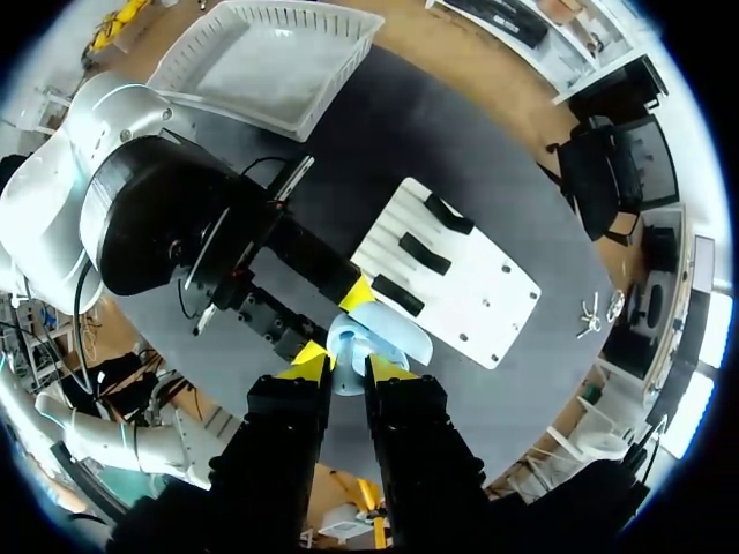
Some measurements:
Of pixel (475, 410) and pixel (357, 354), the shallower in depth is pixel (357, 354).
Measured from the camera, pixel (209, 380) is 333mm away.
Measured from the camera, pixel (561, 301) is 341mm away.
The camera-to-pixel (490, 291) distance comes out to 323mm.
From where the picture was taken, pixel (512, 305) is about 327mm away.
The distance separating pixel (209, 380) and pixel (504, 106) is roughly 1746mm.
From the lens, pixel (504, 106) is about 1006mm away.
